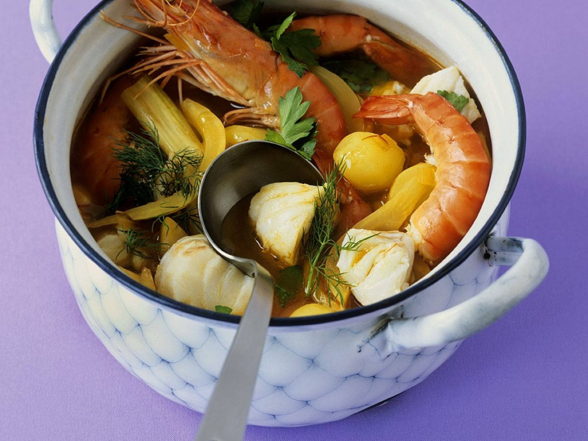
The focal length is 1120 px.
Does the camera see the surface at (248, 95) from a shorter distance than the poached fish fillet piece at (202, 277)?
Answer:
No
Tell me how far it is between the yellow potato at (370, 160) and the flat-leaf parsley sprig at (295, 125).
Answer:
Best guess: 44 mm.
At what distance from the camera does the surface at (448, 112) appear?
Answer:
Depth: 528 mm.
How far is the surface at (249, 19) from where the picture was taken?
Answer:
582 mm from the camera.
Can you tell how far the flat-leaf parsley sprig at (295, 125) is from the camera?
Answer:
Approximately 550 mm.
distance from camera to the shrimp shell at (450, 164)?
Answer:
514 mm.
